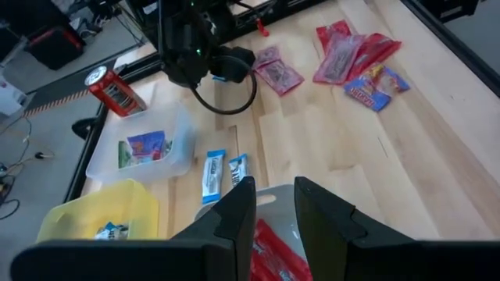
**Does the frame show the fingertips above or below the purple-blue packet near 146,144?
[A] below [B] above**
[A] below

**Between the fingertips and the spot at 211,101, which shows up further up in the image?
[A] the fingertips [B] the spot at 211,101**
[B] the spot at 211,101

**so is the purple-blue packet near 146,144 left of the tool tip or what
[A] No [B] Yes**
[B] Yes

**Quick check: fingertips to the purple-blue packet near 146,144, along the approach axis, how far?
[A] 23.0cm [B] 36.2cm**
[B] 36.2cm

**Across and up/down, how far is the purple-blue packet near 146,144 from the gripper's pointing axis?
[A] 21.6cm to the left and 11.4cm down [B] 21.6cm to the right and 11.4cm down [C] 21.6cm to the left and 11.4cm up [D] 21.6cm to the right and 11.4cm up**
[A] 21.6cm to the left and 11.4cm down

